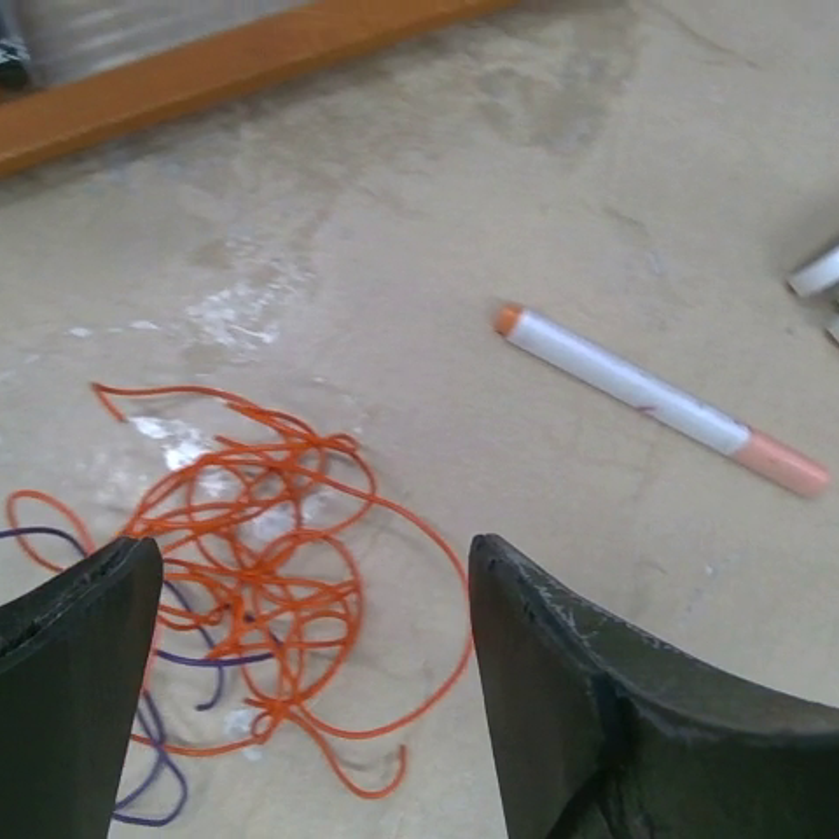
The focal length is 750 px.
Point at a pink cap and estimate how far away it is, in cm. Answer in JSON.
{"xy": [762, 455], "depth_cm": 25.0}
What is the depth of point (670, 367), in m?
0.264
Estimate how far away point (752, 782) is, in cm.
4.7
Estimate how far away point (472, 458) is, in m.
0.259
